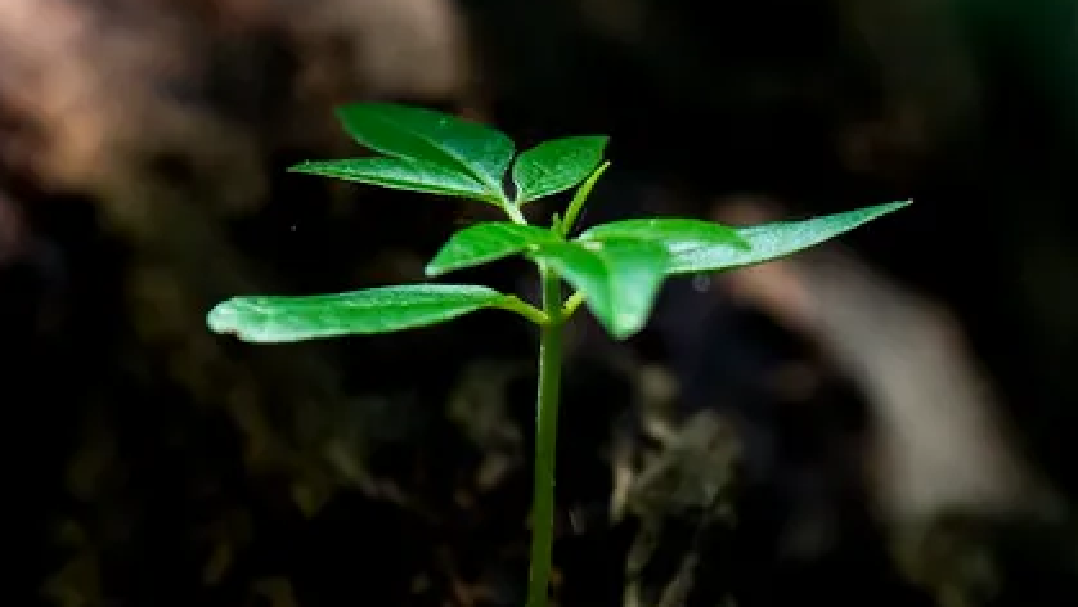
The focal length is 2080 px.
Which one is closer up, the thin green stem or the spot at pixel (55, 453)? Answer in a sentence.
The nearer to the camera, of the thin green stem and the spot at pixel (55, 453), is the thin green stem.

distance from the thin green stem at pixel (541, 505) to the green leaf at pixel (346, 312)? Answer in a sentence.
In the real scene, the thin green stem at pixel (541, 505) and the green leaf at pixel (346, 312) are separated by 0.038 metres, point to point.

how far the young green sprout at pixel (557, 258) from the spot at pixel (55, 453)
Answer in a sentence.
The distance from the young green sprout at pixel (557, 258) to the spot at pixel (55, 453) is 0.151 metres.

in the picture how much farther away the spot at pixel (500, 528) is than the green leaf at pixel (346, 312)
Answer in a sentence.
The spot at pixel (500, 528) is farther from the camera than the green leaf at pixel (346, 312) by 0.106 metres.

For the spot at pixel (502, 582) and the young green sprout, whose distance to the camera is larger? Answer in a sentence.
Between the spot at pixel (502, 582) and the young green sprout, the greater distance from the camera belongs to the spot at pixel (502, 582).

